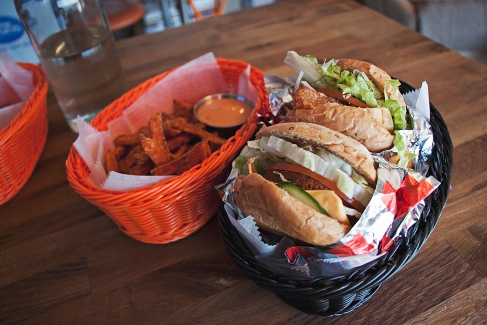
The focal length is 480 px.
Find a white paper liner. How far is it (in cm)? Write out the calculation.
Position in the image: (372, 218)
Endpoints: (265, 264), (432, 147)
Span in the image = sqrt((432 - 265)^2 + (264 - 147)^2) = 204 px
Actual span: about 17.7 cm
Distance = focal length * actual span / span in the image = 480 * 17.7 / 204 = 41.6 cm
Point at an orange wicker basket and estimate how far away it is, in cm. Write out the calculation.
Position in the image: (174, 192)
Endpoints: (114, 220), (266, 93)
Span in the image = sqrt((266 - 114)^2 + (220 - 93)^2) = 198 px
Actual span: about 20.8 cm
Distance = focal length * actual span / span in the image = 480 * 20.8 / 198 = 50.4 cm
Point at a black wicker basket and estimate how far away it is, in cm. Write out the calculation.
Position in the image: (364, 275)
Endpoints: (278, 295), (448, 186)
Span in the image = sqrt((448 - 278)^2 + (295 - 186)^2) = 202 px
Actual span: about 17.5 cm
Distance = focal length * actual span / span in the image = 480 * 17.5 / 202 = 41.6 cm
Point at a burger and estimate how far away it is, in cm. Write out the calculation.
Position in the image: (304, 181)
Endpoints: (239, 175), (373, 189)
Span in the image = sqrt((373 - 239)^2 + (189 - 175)^2) = 135 px
Actual span: about 11.9 cm
Distance = focal length * actual span / span in the image = 480 * 11.9 / 135 = 42.3 cm
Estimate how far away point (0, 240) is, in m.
0.57
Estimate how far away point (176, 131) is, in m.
0.58
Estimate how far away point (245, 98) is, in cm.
65.1
